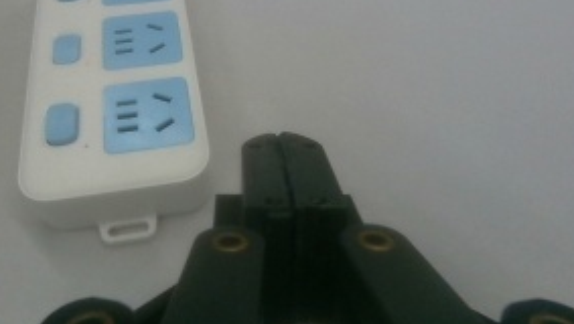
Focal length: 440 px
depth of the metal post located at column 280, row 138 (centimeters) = not in the image
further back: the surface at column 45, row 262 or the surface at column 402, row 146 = surface at column 402, row 146
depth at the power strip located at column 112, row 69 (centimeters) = 17.7
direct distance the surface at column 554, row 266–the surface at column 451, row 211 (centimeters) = 4.3
